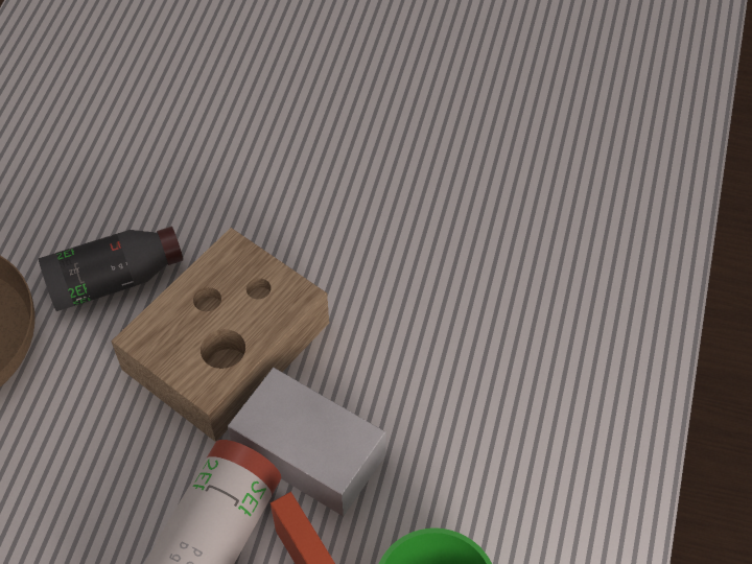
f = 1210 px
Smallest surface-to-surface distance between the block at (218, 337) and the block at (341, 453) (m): 0.01 m
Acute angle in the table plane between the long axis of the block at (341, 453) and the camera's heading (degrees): 57°
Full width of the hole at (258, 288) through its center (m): 0.02 m
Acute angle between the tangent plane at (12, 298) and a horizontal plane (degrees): 0°
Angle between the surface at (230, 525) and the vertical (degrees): 47°
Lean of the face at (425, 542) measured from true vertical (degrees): 3°
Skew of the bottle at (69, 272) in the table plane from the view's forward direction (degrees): 69°
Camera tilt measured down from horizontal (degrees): 57°
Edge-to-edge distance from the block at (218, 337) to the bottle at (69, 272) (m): 0.02 m
